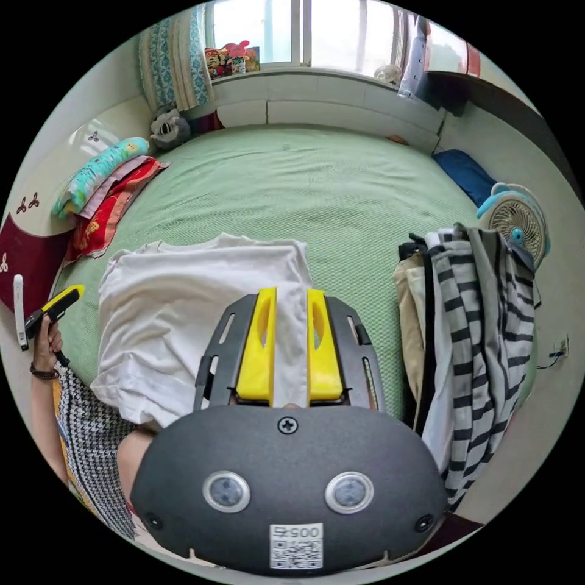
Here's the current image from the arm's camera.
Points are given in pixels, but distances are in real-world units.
[request] how far away is the spot at (x=303, y=206) from the spot at (x=303, y=237)
No need to be exact.
[reply] 102 mm
[request] What distance separates the spot at (x=303, y=206) from the camera? No need to be exact.
[reply] 392 mm
[request] depth of the spot at (x=158, y=222) relative to the spot at (x=159, y=284), how much more
No need to be exact.
[reply] 90 mm
